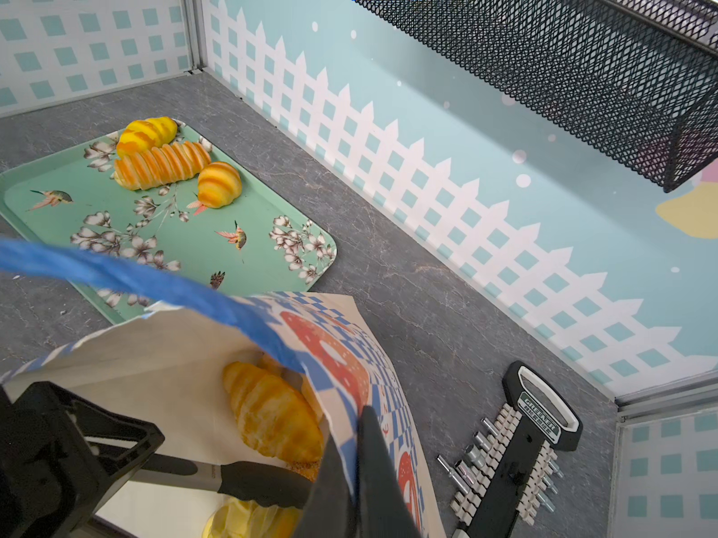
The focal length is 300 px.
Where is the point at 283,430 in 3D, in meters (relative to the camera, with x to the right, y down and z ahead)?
(-0.073, 0.144, 0.293)

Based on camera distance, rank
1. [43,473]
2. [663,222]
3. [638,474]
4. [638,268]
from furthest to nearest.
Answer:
[638,474] → [638,268] → [663,222] → [43,473]

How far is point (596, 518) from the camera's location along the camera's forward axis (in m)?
0.433

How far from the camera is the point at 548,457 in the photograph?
1.469 ft

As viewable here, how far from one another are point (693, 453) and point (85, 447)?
2.310 feet

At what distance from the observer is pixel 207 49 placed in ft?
2.463

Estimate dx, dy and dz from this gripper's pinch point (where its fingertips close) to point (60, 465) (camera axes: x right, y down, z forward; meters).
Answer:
(-0.125, 0.031, 0.034)

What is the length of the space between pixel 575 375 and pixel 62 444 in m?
0.679

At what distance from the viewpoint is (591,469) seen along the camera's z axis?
1.538 ft

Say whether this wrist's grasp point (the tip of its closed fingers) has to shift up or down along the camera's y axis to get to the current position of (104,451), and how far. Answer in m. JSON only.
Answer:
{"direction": "down", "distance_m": 0.042}

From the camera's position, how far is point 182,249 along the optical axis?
0.464 m

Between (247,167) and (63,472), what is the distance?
1.805 ft

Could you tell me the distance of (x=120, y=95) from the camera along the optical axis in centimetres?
60.7

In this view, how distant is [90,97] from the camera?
58.1 centimetres

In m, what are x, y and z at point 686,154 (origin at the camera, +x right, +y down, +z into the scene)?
(0.266, -0.087, 0.244)

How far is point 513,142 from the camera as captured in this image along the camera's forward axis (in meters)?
0.457

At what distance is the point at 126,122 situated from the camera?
1.888 feet

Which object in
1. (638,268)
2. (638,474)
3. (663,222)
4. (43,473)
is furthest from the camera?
(638,474)

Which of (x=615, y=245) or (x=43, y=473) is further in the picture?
(x=615, y=245)

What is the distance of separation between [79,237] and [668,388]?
94.3 centimetres

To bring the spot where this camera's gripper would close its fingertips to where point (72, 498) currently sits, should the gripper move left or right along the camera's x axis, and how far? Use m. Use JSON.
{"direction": "left", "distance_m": 0.117}

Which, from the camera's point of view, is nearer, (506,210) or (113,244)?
(113,244)

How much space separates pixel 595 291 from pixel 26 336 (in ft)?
2.627

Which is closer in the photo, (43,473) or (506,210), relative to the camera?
(43,473)

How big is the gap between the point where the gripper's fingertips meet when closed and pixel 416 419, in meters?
0.379

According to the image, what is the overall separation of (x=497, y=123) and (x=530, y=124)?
0.046m

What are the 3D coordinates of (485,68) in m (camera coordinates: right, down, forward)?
(0.123, -0.183, 0.287)
